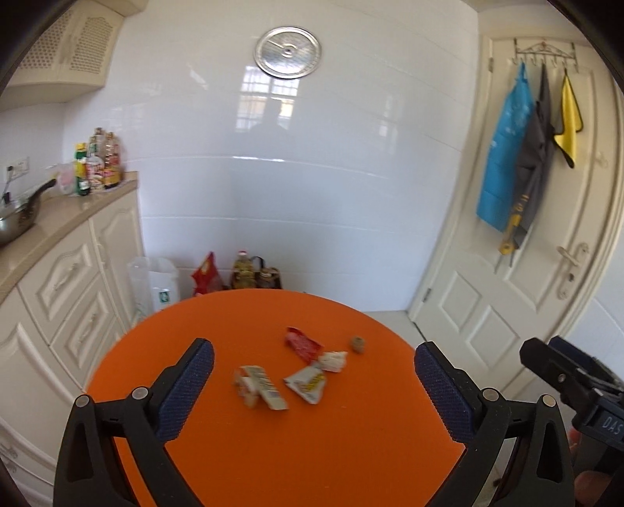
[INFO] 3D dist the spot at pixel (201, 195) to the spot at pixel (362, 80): 0.98 m
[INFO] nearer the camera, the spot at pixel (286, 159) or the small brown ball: the small brown ball
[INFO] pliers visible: NO
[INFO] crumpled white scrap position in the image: (334, 360)
